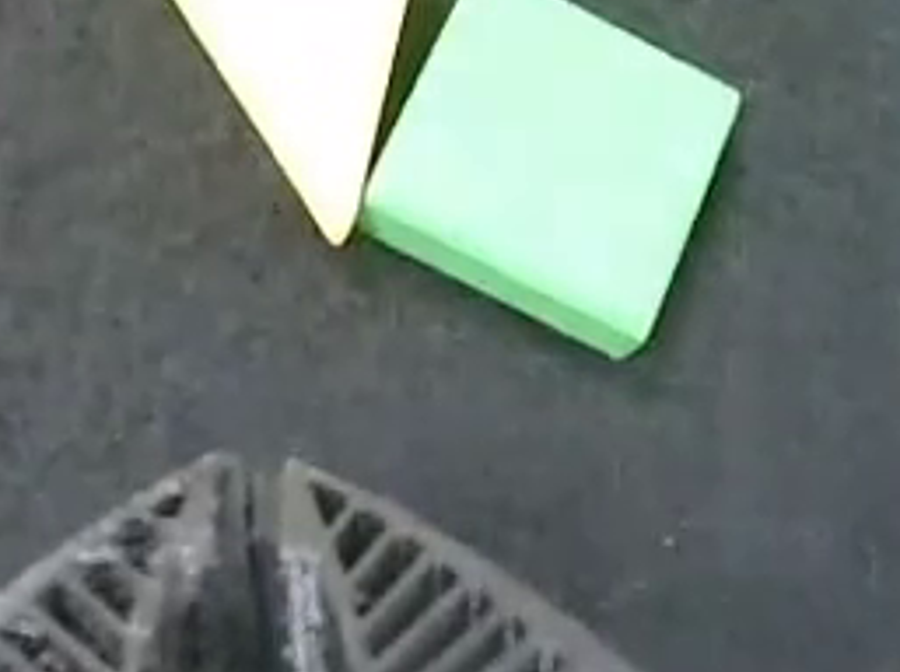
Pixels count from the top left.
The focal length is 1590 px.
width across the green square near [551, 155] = 3.6 cm
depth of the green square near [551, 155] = 18.0 cm
